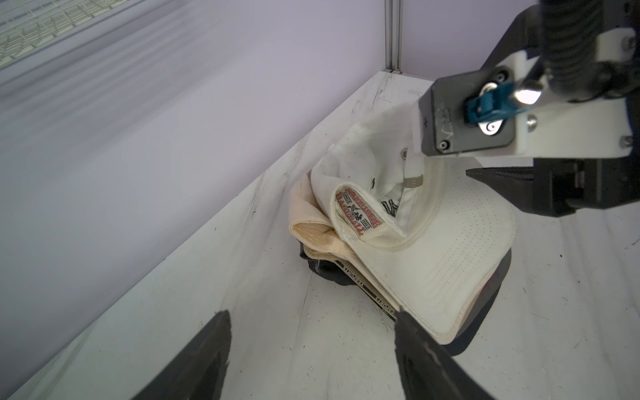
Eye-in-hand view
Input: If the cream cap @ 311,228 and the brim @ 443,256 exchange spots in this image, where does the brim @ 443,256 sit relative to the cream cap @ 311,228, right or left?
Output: left
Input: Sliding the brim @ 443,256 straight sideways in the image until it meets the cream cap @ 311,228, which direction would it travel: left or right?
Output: left
